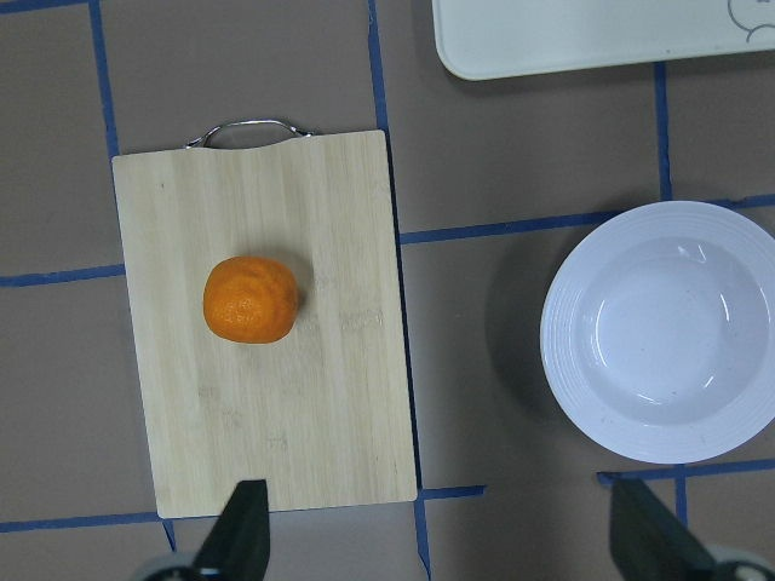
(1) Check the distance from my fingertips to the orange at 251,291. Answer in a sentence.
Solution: The straight-line distance between the gripper tips and the orange at 251,291 is 30.6 centimeters.
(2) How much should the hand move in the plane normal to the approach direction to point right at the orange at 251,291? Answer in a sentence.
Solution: Aligning the claw with the orange at 251,291 in the tool frame takes 12.1 centimeters to the left and 2.9 centimeters up.
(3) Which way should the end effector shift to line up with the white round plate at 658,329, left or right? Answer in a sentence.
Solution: In the photo, the white round plate at 658,329 is found to the right of the gripper.
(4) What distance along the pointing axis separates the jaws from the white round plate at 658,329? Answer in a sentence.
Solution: Projected onto the approach axis, the distance from the fingertips to the white round plate at 658,329 comes to 33.6 centimeters.
